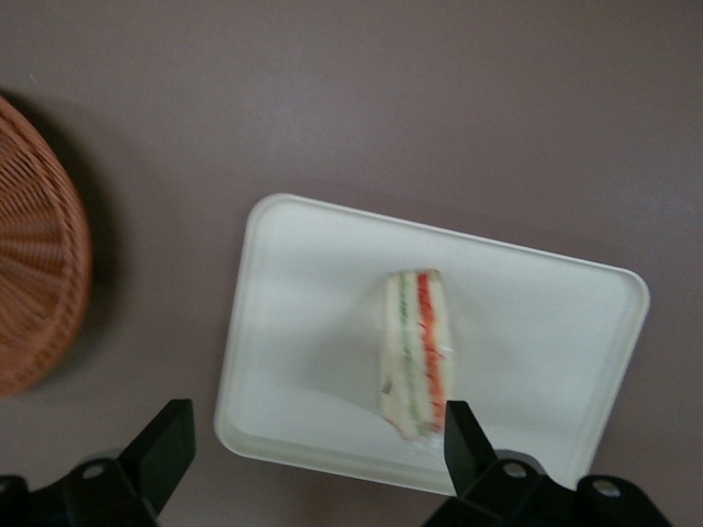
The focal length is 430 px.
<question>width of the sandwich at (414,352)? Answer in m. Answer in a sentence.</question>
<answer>Width-wise, the sandwich at (414,352) comes in at 0.062 metres.</answer>
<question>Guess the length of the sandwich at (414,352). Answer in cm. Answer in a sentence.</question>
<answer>The maximum extent of the sandwich at (414,352) is roughly 14.6 centimetres.</answer>
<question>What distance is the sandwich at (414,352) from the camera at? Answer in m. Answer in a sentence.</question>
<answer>In camera coordinates, the sandwich at (414,352) has a depth of 0.350 metres.</answer>
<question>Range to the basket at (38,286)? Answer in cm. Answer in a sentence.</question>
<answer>The basket at (38,286) is at a depth of 39.1 centimetres.</answer>
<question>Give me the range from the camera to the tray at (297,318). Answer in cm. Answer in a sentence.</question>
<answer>From the viewpoint of this photo, the tray at (297,318) is 40.9 centimetres away.</answer>
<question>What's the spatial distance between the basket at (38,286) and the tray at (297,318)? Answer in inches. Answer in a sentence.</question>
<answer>The basket at (38,286) and the tray at (297,318) sit about 9.4 inches from each other.</answer>
